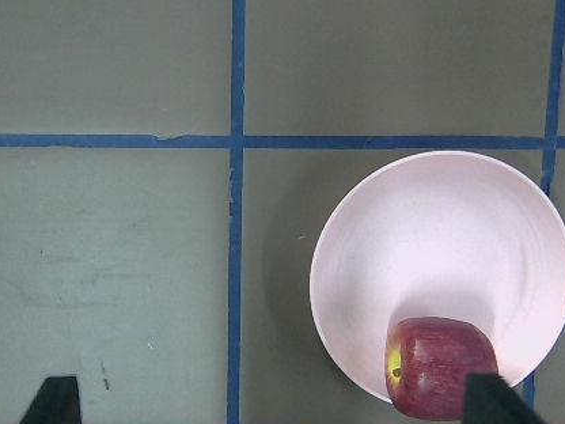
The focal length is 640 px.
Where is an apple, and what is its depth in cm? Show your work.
Location: (439, 367)
Edge pixels: (386, 368), (497, 368)
Apparent size = 497 - 386 = 111 px
Real size: about 7.5 cm
Depth = focal length * real size / apparent size = 640 * 7.5 / 111 = 43.2 cm
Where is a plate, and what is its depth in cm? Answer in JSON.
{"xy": [444, 241], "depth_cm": 49.2}
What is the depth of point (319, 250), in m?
0.47
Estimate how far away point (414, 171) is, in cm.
47.0
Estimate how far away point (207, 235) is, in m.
0.49
